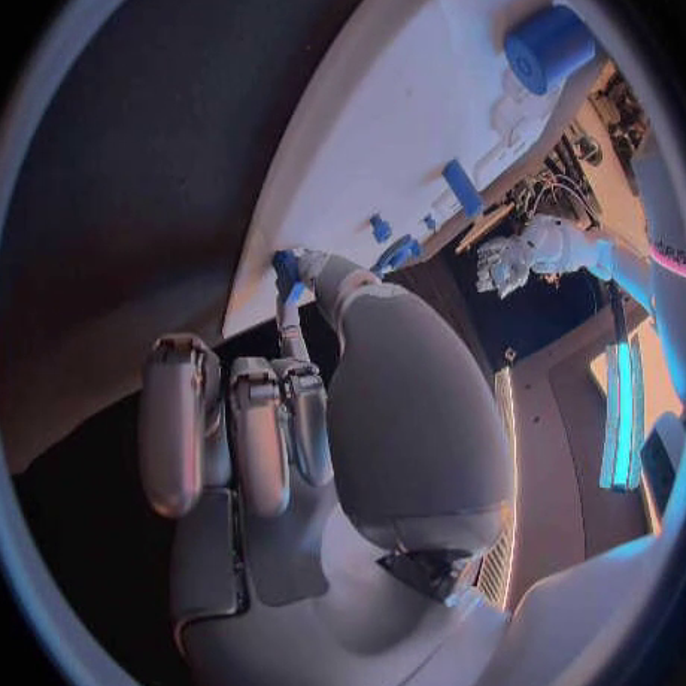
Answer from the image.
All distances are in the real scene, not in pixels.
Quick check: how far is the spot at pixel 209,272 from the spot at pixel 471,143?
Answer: Around 207 millimeters.
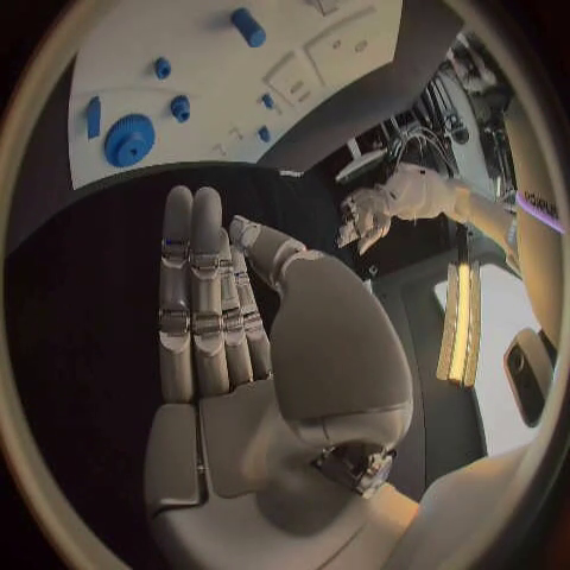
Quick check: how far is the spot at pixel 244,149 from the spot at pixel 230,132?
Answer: Around 77 millimeters.
